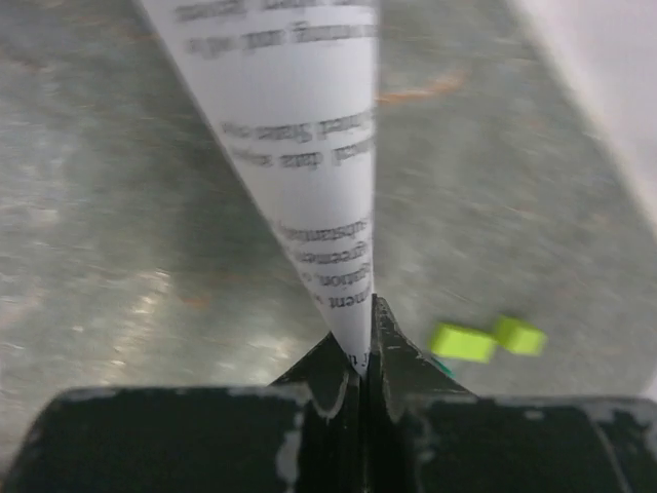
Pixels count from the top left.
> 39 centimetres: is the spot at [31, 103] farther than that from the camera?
no
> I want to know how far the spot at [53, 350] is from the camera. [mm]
~222 millimetres
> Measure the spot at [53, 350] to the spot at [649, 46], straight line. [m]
~0.395 metres
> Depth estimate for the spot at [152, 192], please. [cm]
~21.6 centimetres
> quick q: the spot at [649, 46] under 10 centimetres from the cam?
no
